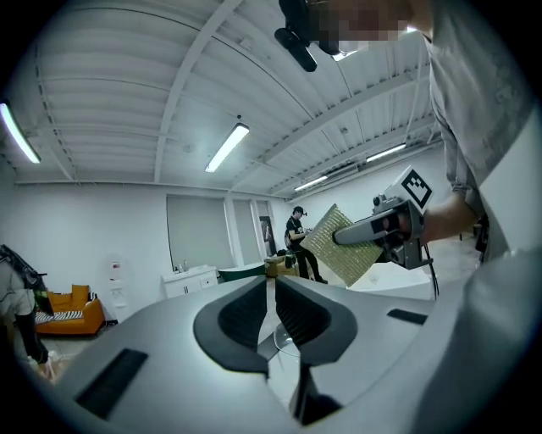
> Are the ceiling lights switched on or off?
The ceiling lights are switched on.
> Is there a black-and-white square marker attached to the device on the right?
Yes, there is.
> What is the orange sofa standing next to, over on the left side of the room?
It is next to a white wall.
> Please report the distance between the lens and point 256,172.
about 3.04 m
